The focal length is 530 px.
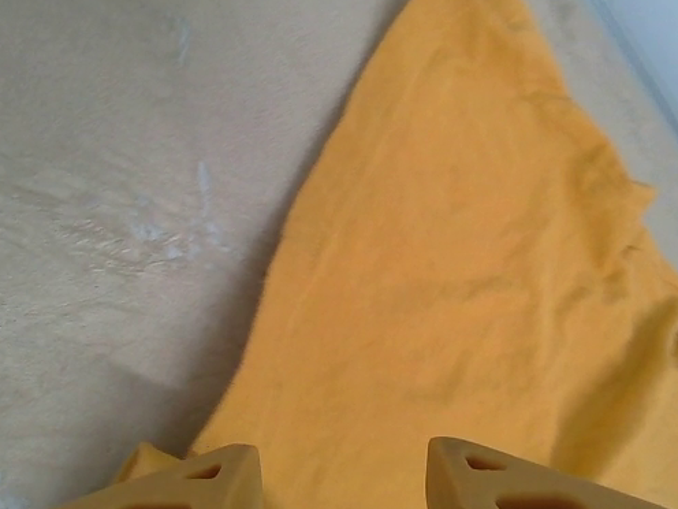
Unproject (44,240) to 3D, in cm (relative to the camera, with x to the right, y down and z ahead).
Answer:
(-8.4, -0.4, 15.0)

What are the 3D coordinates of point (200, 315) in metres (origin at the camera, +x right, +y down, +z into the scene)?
(-0.046, 0.020, 0.175)

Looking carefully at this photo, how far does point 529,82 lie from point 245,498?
26.9 cm

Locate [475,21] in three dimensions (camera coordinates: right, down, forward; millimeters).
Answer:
(63, -107, 248)

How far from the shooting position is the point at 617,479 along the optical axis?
0.318 metres

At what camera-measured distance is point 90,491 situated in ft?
0.499

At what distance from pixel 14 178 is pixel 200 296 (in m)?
0.063

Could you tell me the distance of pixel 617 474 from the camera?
1.044ft

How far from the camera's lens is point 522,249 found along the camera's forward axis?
0.905 feet

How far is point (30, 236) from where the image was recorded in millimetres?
148

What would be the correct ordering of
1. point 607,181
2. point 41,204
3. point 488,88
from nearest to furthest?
point 41,204
point 488,88
point 607,181

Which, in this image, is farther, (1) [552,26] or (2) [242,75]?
(1) [552,26]

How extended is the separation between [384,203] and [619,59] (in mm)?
234

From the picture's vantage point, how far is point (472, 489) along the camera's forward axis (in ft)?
0.234

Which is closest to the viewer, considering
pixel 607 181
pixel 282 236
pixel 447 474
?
pixel 447 474

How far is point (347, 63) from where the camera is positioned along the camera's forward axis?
218 mm

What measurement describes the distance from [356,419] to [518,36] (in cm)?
19.6

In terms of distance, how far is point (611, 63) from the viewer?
34.3 cm

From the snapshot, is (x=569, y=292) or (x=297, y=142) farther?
(x=569, y=292)

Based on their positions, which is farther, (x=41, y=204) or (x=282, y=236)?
(x=282, y=236)

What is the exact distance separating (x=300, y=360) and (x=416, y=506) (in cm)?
8.8

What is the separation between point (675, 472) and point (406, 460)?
260 mm

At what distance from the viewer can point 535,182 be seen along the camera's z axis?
28.7cm
